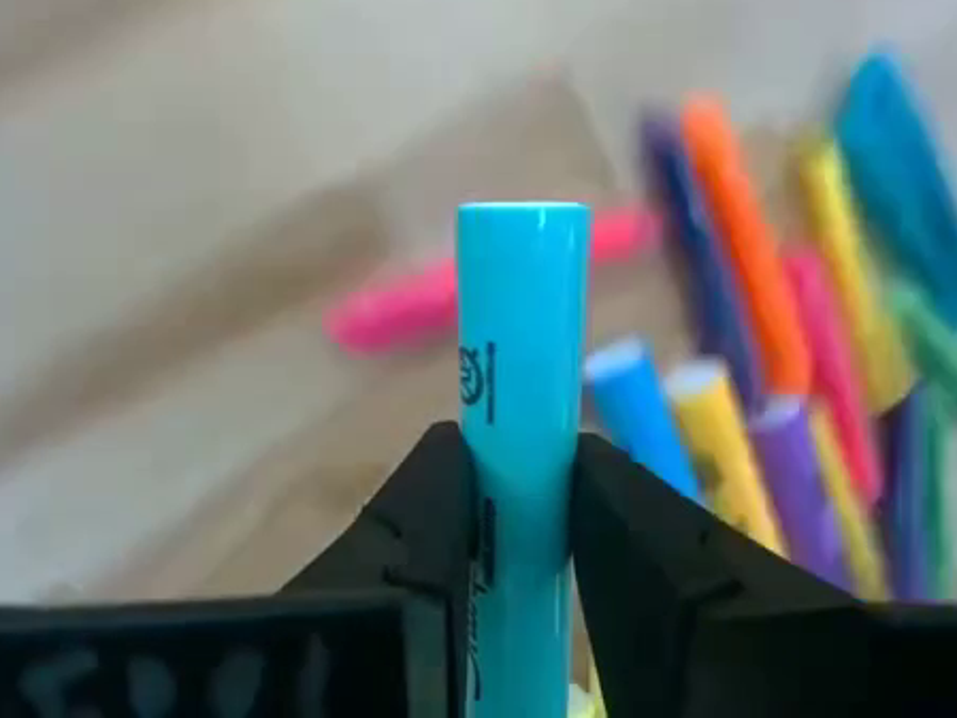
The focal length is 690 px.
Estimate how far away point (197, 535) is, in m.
0.165
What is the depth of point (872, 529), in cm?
21.5
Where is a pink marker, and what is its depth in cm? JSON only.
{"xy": [830, 346], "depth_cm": 19.4}
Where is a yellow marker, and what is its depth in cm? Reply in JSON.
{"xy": [702, 395], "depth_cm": 18.0}
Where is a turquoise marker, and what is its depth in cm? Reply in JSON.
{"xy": [523, 239], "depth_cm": 8.7}
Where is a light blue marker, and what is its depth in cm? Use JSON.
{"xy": [636, 418], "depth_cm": 17.4}
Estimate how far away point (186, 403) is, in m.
0.159
